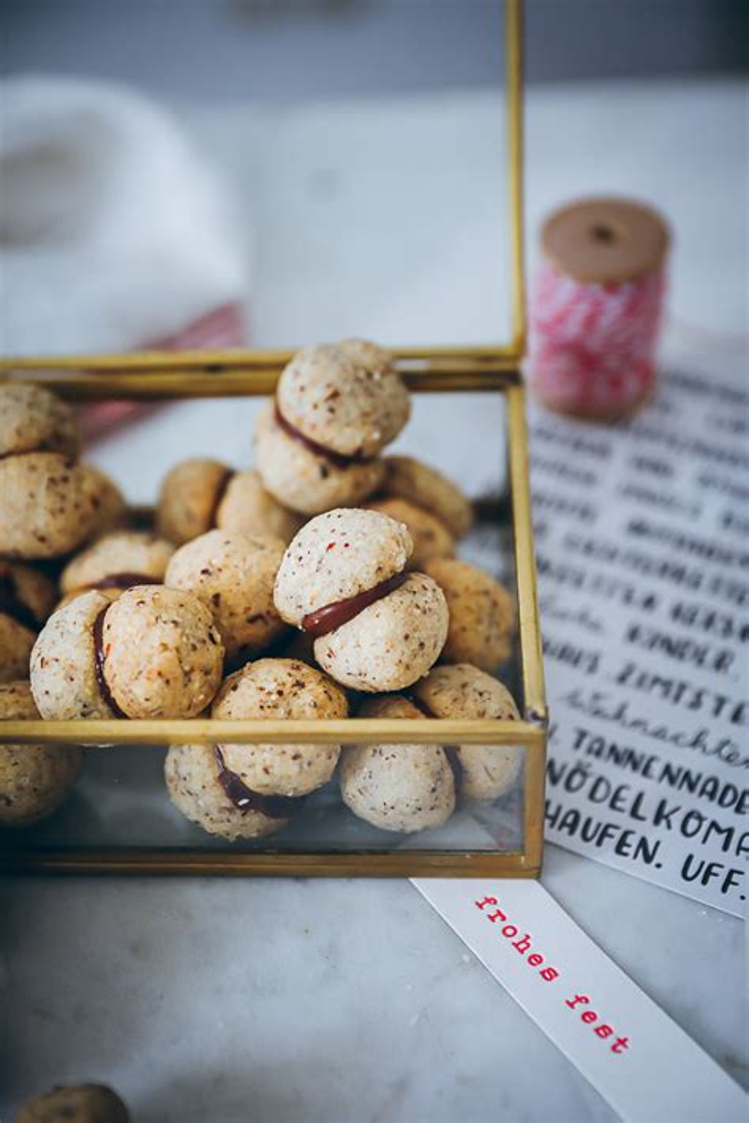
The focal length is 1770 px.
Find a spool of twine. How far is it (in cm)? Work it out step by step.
Position in the image: (598, 308)
Edges: (585, 417), (610, 199)
Apparent size = sqrt((610 - 585)^2 + (417 - 199)^2) = 219 px
True size: about 5.4 cm
Distance = focal length * true size / apparent size = 1770 * 5.4 / 219 = 43.6 cm
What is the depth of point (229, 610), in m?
0.355
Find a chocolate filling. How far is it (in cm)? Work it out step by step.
Position in the image: (101, 662)
Edges: (98, 613), (116, 716)
Apparent size = sqrt((116 - 98)^2 + (716 - 613)^2) = 105 px
True size: about 2.0 cm
Distance = focal length * true size / apparent size = 1770 * 2.0 / 105 = 33.7 cm
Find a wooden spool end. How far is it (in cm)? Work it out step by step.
Position in the image: (605, 240)
Edges: (541, 240), (669, 240)
Apparent size = 669 - 541 = 128 px
True size: about 3.1 cm
Distance = focal length * true size / apparent size = 1770 * 3.1 / 128 = 42.9 cm
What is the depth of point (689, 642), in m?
0.406
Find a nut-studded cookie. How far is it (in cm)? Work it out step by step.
Position in the image: (127, 656)
Edges: (32, 668), (222, 645)
Apparent size = sqrt((222 - 32)^2 + (668 - 645)^2) = 191 px
True size: about 3.7 cm
Distance = focal length * true size / apparent size = 1770 * 3.7 / 191 = 34.3 cm
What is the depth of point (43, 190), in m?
0.485
